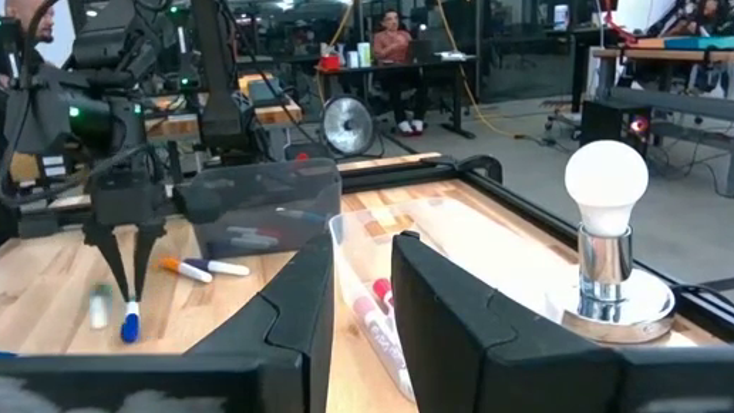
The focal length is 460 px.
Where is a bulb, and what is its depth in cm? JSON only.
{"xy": [605, 168], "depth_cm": 35.8}
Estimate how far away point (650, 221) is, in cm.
253.0
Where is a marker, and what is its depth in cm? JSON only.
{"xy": [212, 267], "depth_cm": 54.2}
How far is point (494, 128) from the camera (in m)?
4.526
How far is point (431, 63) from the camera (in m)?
3.732
